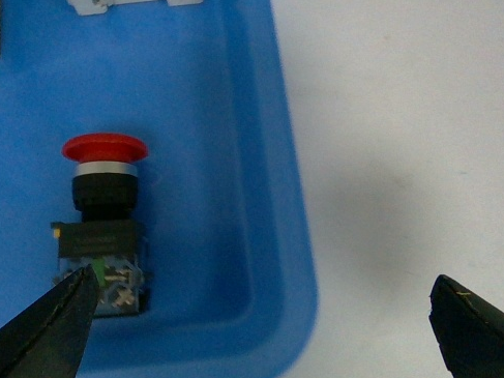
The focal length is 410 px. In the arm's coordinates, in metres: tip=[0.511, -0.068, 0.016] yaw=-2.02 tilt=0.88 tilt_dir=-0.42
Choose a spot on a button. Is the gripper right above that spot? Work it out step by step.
Button: pixel (104, 215)
Where the gripper would land: (241, 300)
Gap right in the image ~ -0.059 m
Gap up in the image ~ 0.032 m
Image right, in the arm's axes = (cos(yaw), sin(yaw)) = (cos(-2.02), sin(-2.02)) = (-0.434, -0.901)
Image up, in the arm's axes = (-sin(yaw), cos(yaw)) = (0.901, -0.434)
Move = gap right * image right + gap up * image up = -0.059 * (-0.434, -0.901) + 0.032 * (0.901, -0.434) = (0.054, 0.039) m
New position = tip + move = (0.511, -0.068) + (0.054, 0.039) = (0.565, -0.029) m
Length of the move = sqrt(0.054**2 + 0.039**2) = 0.067 m
Lined up (within 0.02 m)? 0.067 >= 0.02, so no
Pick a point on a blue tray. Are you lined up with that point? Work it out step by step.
Blue tray: pixel (231, 138)
Where the gripper would land: (241, 300)
Gap right in the image ~ -0.006 m
Gap up in the image ~ 0.081 m
Image right, in the arm's axes = (cos(yaw), sin(yaw)) = (cos(-2.02), sin(-2.02)) = (-0.434, -0.901)
Image up, in the arm's axes = (-sin(yaw), cos(yaw)) = (0.901, -0.434)
Move = gap right * image right + gap up * image up = -0.006 * (-0.434, -0.901) + 0.081 * (0.901, -0.434) = (0.076, -0.030) m
New position = tip + move = (0.511, -0.068) + (0.076, -0.030) = (0.587, -0.098) m
Length of the move = sqrt(0.076**2 + (-0.030)**2) = 0.082 m
Lined up (within 0.02 m)? 0.082 >= 0.02, so no
